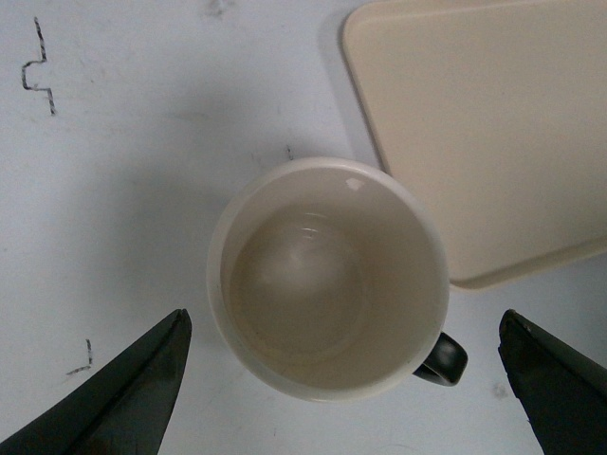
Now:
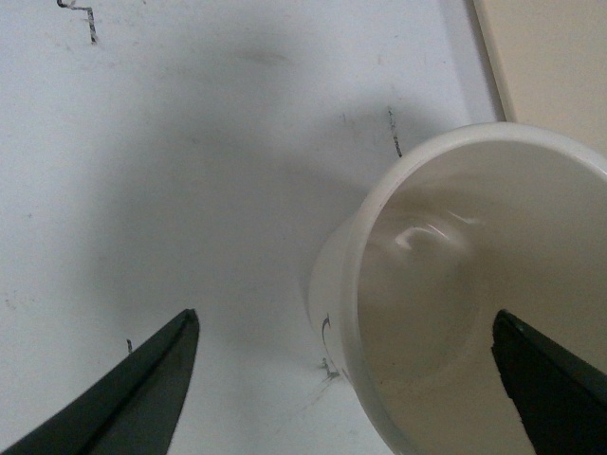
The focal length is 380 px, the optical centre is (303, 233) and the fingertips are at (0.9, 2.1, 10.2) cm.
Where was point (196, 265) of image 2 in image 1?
[140, 278]
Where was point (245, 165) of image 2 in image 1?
[175, 198]
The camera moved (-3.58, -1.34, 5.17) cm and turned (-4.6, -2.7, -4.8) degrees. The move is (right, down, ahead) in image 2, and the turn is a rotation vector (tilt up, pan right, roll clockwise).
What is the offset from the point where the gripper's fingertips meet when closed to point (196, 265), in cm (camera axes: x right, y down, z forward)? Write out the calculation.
In image 1: (140, 278)
Lens distortion: small
Without the rotation = (140, 278) rotated by (4.6, 2.7, 4.8) degrees = (160, 234)
Disparity in x = 160 - 196 = -36 px
Pixels from centre = 160 - 303 = -143 px
Depth = (focal length * move right - pixels from centre * move ahead) / disparity = (380 * (-3.58) - (-143) * 5.17) / (-36) = (-1360.4 - (-739.31)) / (-36) = -621.09 / (-36) = 17.3 cm
Right of the camera = (x - centre x) * depth / focal length = (196 - 303) * 17.3 / 380 = -4.9 cm
Down from the camera = (y - centre y) * depth / focal length = (265 - 233) * 17.3 / 380 = 1.5 cm
Offset = (right, down, depth) - fingertips = (-4.9, 1.5, 17.3) - (0.9, 2.1, 10.2) = (-5.8, -0.6, 7.1) cm
Would closing now pinch that exact spot? no
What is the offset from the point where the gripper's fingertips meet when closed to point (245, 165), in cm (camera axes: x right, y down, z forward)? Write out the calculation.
In image 1: (175, 198)
Lens distortion: small
Without the rotation = (175, 198) rotated by (4.6, 2.7, 4.8) degrees = (198, 158)
Disparity in x = 198 - 245 = -47 px
Pixels from centre = 198 - 303 = -105 px
Depth = (focal length * move right - pixels from centre * move ahead) / disparity = (380 * (-3.58) - (-105) * 5.17) / (-47) = (-1360.4 - (-542.85)) / (-47) = -817.55 / (-47) = 17.4 cm
Right of the camera = (x - centre x) * depth / focal length = (245 - 303) * 17.4 / 380 = -2.7 cm
Down from the camera = (y - centre y) * depth / focal length = (165 - 233) * 17.4 / 380 = -3.1 cm
Offset = (right, down, depth) - fingertips = (-2.7, -3.1, 17.4) - (0.9, 2.1, 10.2) = (-3.6, -5.2, 7.2) cm
Would closing now pinch that exact spot? no
